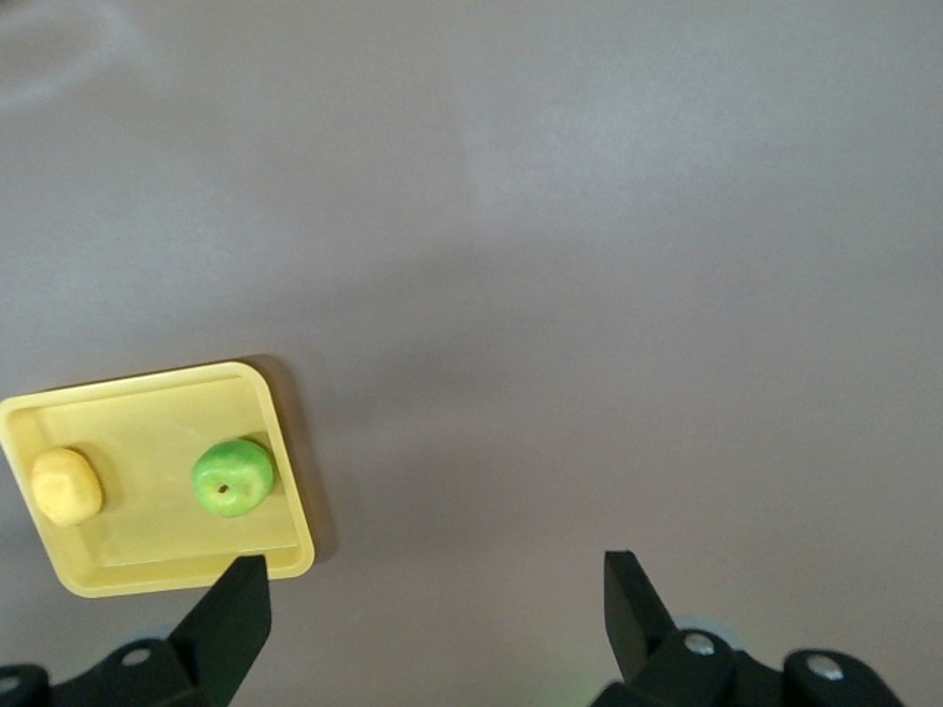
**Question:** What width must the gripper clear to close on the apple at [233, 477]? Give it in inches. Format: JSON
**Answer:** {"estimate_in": 3.2}

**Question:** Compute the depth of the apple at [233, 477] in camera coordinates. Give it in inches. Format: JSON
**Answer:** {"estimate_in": 23.1}

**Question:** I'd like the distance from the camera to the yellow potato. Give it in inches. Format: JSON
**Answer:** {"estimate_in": 24.7}

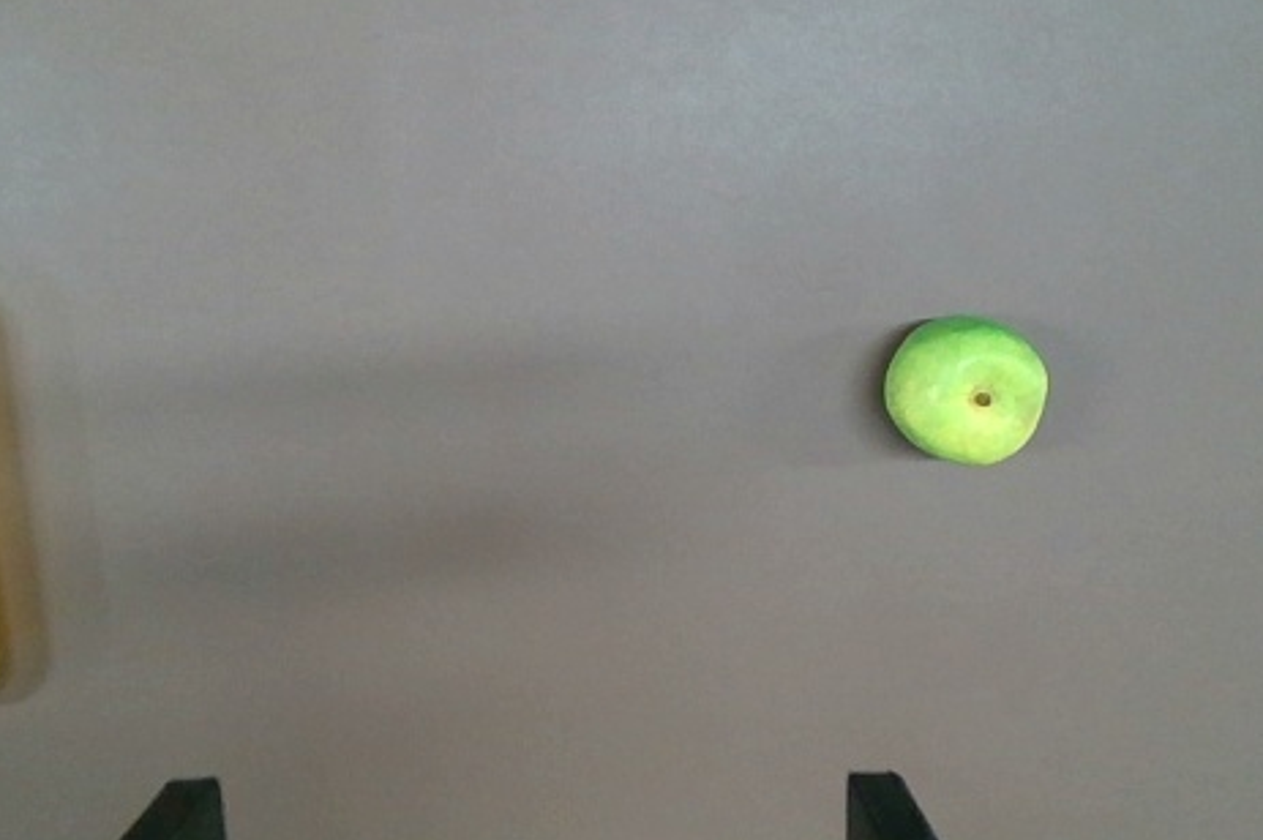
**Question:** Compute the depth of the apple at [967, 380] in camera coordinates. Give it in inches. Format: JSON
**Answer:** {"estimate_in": 21.5}

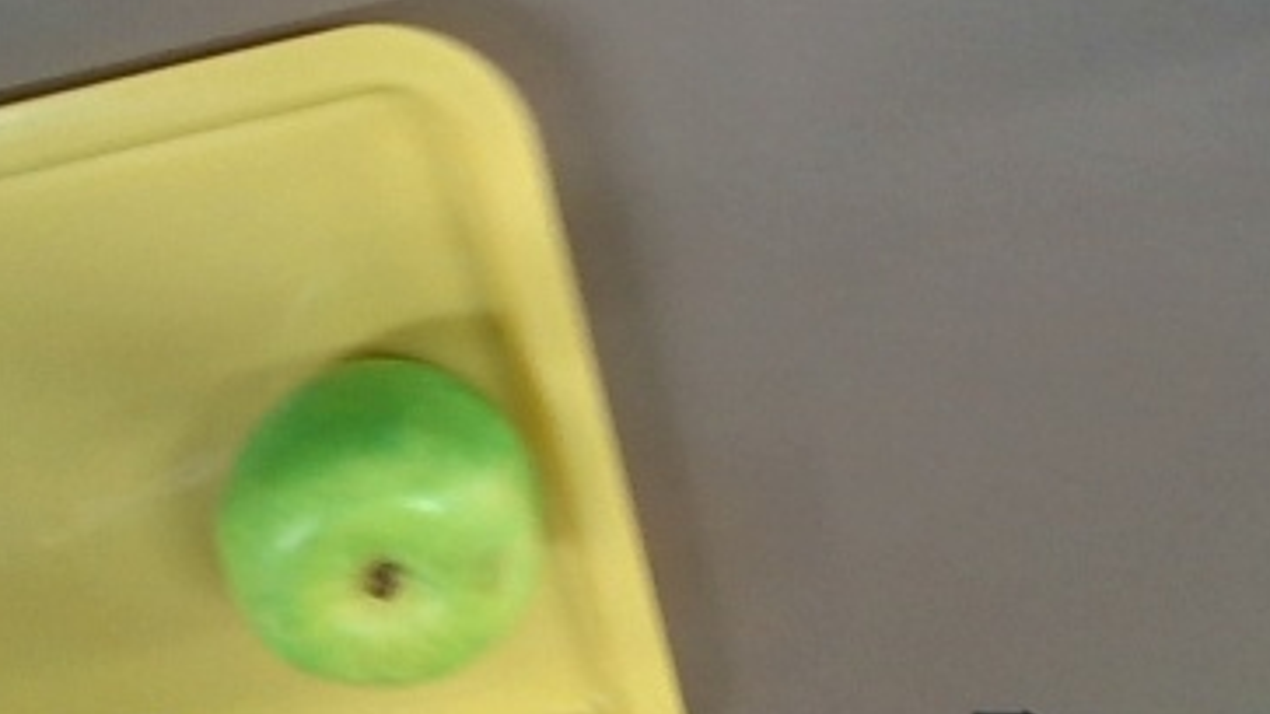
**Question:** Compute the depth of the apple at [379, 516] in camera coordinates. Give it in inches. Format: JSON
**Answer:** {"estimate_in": 12.7}

